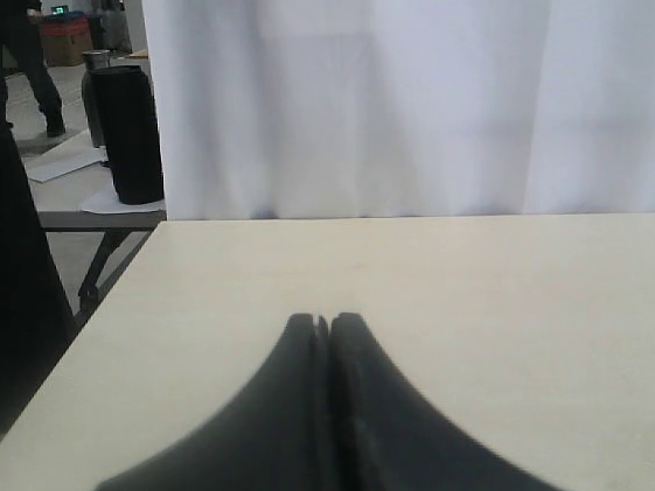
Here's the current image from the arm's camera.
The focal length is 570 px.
**How much farther off is the black cylinder @ [126, 132] than the surface at [215, 348]?**
About 0.209 m

**which of the surface at [246, 470] and the surface at [332, 366] does the camera see from farther away**
The surface at [332, 366]

**Where along the depth axis is the surface at [58, 9], counting from the camera?**
About 3.508 m

**the surface at [54, 7] further from lens than the surface at [123, 400]**
Yes

